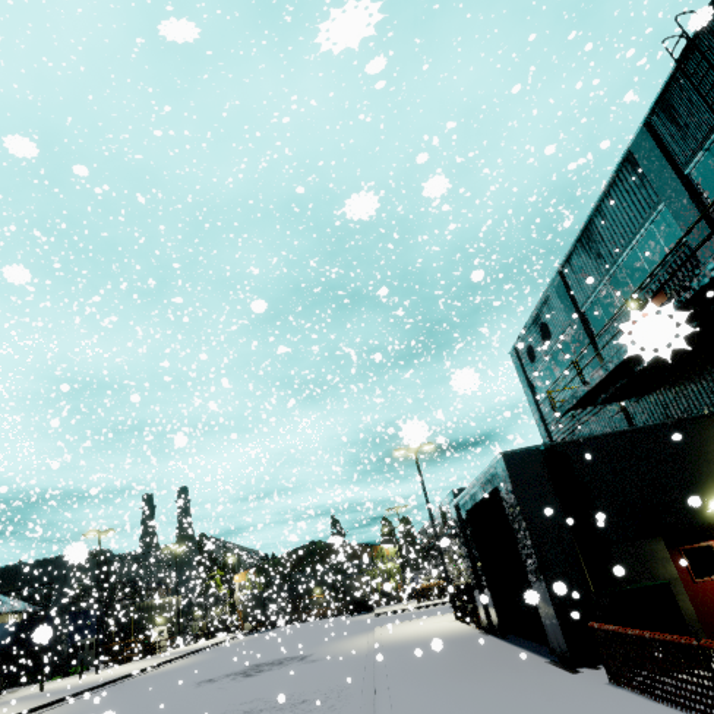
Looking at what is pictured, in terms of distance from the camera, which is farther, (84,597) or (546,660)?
(84,597)

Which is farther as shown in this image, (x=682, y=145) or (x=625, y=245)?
(x=625, y=245)

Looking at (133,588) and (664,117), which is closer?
(664,117)

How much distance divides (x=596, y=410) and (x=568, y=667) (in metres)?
15.4

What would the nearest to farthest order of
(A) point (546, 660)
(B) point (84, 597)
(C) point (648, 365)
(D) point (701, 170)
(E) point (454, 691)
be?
(E) point (454, 691)
(A) point (546, 660)
(D) point (701, 170)
(C) point (648, 365)
(B) point (84, 597)

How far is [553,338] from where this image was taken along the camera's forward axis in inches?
1043

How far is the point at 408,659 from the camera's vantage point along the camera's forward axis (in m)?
14.8

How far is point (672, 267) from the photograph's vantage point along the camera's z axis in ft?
57.0

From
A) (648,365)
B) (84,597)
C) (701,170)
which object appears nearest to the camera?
(701,170)

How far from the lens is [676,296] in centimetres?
1283

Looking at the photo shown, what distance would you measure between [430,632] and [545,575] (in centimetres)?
1255

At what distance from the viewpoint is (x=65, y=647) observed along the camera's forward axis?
3761 cm

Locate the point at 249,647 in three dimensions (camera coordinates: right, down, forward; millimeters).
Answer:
(-8289, 22279, 33433)

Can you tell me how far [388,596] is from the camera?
55.9 metres

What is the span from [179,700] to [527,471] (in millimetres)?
15101

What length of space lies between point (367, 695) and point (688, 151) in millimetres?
18459

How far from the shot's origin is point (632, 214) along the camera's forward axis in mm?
18880

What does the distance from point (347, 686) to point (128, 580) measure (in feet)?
161

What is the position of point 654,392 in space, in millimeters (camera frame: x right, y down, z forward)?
(11377, 1532, 19239)

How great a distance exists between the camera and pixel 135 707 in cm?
1583

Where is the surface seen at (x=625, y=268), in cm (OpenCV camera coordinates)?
(1047, -335, 1997)

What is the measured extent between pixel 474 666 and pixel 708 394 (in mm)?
11814

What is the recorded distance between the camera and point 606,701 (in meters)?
7.65
